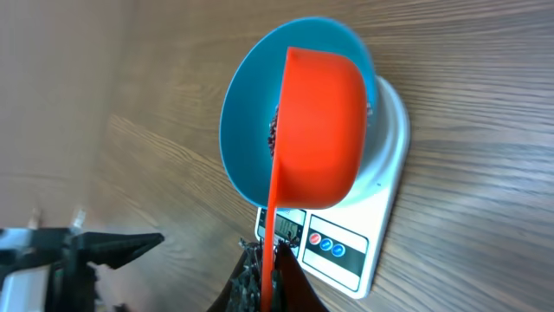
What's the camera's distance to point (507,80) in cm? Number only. 22.4
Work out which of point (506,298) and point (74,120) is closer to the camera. point (506,298)
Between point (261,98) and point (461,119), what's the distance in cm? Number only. 19.4
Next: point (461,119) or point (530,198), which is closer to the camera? point (530,198)
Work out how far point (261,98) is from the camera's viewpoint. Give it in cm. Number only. 31.5
